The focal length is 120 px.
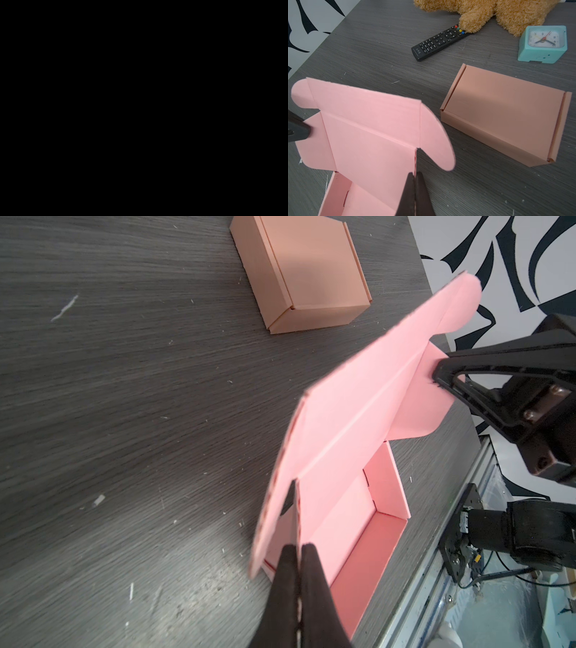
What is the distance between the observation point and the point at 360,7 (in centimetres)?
50.0

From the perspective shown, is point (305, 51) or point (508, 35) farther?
point (305, 51)

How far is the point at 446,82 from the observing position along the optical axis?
282mm

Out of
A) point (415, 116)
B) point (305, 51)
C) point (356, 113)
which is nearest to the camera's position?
point (415, 116)

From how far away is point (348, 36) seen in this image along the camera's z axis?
425mm

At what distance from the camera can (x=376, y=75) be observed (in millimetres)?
323

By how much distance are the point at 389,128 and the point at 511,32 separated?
1.130 ft

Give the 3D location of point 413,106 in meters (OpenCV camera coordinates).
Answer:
(-0.013, -0.001, 0.078)

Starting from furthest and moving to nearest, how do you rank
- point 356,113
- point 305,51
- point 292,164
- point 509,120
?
point 305,51, point 292,164, point 509,120, point 356,113

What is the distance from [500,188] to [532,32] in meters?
0.276

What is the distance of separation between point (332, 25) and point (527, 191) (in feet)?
2.710

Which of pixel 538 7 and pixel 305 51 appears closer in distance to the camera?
pixel 538 7

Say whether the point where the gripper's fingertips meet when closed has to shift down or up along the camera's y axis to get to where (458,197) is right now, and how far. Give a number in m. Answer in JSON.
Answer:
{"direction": "down", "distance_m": 0.079}

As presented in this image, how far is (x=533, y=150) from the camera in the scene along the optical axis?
6.85 inches

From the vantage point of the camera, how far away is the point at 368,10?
477mm

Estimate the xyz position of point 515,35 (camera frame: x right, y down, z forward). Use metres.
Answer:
(0.182, -0.153, 0.302)

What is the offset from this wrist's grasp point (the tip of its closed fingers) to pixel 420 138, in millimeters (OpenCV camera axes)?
(6, -31, -7)

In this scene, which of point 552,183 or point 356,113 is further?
point 552,183

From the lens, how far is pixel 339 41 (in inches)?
16.65

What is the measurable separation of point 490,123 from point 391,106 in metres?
0.160

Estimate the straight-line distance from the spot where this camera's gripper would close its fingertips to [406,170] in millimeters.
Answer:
14

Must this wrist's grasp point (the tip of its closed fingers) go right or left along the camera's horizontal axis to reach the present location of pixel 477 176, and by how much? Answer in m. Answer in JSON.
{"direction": "right", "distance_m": 0.084}

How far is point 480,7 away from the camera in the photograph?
0.967 ft

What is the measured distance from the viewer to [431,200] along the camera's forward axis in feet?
0.641

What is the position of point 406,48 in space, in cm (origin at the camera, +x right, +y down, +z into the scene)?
(-7.7, -16.1, 34.7)

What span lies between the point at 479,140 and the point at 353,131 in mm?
196

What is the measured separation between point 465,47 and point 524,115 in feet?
0.656
